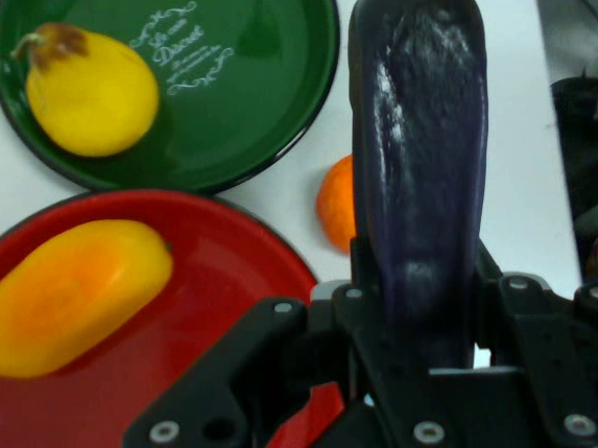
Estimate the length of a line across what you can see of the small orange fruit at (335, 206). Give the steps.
Real size ≈ 4.9 cm
Edge pixels: (333, 166), (337, 246)
Size in pixels = sqrt((337 - 333)^2 + (246 - 166)^2) = 80 px
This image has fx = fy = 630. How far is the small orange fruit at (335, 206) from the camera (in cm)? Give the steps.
Depth = focal length * real size / size in pixels = 630 * 4.9 / 80 = 38.6 cm
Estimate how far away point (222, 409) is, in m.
0.108
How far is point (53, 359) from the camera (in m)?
0.340
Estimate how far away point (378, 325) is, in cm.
12.8
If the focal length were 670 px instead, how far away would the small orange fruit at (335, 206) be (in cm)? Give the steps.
Depth = focal length * real size / size in pixels = 670 * 4.9 / 80 = 41.0 cm
